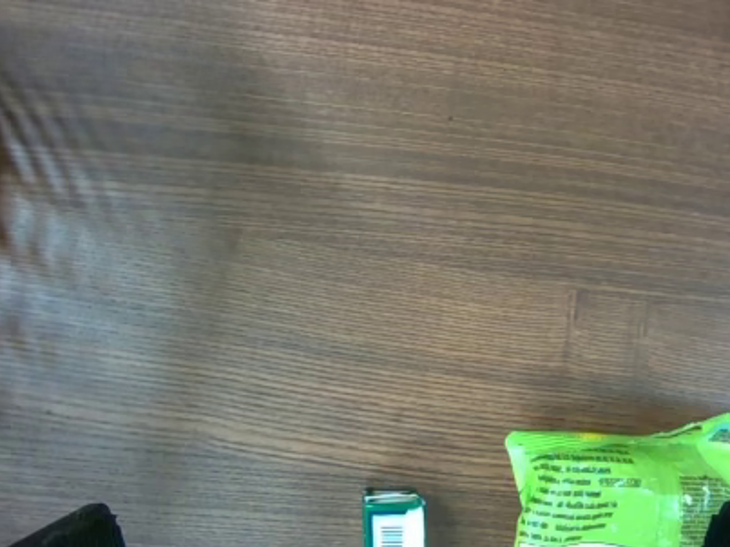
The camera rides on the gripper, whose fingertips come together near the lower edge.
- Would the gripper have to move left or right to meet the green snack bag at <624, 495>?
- right
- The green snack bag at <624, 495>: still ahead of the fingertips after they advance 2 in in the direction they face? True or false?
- true
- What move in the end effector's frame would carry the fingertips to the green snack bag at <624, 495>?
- right by 3.4 in, down by 3.8 in and forward by 4.5 in
